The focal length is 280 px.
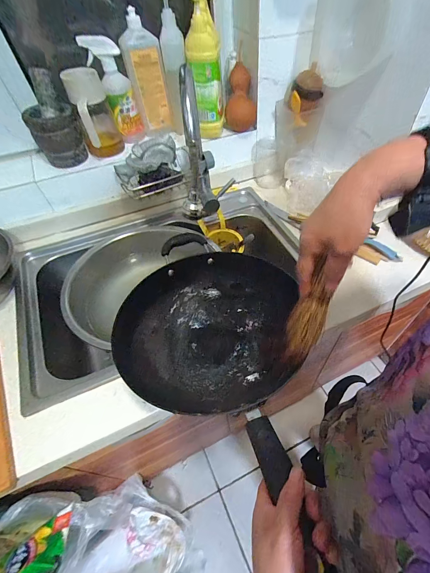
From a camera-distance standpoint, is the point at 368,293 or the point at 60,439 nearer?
the point at 60,439

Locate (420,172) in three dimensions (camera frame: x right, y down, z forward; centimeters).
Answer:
(19.4, -10.5, 25.3)

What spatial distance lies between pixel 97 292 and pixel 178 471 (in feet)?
2.75

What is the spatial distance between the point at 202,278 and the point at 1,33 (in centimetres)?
65.5

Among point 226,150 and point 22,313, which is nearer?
point 22,313

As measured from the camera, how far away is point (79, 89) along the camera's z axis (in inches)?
27.73

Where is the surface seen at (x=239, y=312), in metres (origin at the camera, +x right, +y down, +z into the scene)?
(0.057, 0.060, 0.585)

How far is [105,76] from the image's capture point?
0.74 meters

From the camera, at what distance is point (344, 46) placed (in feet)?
2.12

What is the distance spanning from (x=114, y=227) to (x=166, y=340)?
0.43 meters

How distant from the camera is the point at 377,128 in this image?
2.610 ft

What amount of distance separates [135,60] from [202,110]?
173mm

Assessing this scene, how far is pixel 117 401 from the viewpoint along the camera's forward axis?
0.52 m

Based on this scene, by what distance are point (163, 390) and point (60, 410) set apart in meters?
0.20

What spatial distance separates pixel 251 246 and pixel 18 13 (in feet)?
5.53

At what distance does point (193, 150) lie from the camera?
0.55 m

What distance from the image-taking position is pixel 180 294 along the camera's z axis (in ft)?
1.98

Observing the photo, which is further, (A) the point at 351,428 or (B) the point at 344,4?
(B) the point at 344,4

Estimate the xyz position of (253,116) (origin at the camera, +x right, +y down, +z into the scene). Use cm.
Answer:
(12.7, -48.7, 87.2)

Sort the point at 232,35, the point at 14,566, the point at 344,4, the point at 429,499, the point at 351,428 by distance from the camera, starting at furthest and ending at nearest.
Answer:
the point at 232,35
the point at 344,4
the point at 14,566
the point at 351,428
the point at 429,499

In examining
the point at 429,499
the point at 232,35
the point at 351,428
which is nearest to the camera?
the point at 429,499

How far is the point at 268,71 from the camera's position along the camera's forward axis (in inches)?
30.09

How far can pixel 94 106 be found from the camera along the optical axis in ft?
2.44
